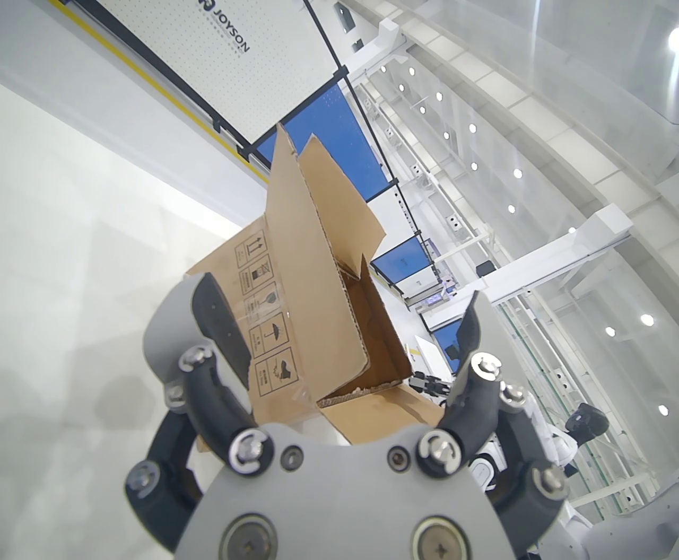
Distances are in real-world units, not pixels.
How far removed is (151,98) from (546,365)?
8.306 m

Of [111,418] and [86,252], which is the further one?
[86,252]

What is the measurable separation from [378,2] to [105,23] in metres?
7.241

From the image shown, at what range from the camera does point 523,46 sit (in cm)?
406.2

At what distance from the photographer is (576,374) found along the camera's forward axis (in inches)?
213.16

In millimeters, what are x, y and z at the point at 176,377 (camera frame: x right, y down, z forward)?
(-56, 32, 81)

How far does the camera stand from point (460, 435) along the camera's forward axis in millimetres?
64

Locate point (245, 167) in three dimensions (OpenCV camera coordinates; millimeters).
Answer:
(-930, -1037, 2291)

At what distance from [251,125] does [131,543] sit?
2639mm

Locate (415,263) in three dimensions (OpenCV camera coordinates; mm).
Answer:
(1389, -324, 5097)

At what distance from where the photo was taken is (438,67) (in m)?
5.708

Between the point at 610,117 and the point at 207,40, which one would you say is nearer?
the point at 207,40

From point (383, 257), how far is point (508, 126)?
3815mm

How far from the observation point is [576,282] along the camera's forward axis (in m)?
5.529

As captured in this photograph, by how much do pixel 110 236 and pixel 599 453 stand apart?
319.23 inches

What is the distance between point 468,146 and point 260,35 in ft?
19.829

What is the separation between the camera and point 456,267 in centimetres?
653.9

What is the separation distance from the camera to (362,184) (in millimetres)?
3143

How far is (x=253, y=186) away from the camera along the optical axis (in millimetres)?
2245

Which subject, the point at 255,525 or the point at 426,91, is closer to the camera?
the point at 255,525

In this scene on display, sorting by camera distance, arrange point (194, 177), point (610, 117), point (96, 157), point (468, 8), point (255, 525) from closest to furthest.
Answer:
point (255, 525) → point (96, 157) → point (194, 177) → point (610, 117) → point (468, 8)

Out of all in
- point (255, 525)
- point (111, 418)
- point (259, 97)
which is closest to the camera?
point (255, 525)

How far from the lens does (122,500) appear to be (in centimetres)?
19.5
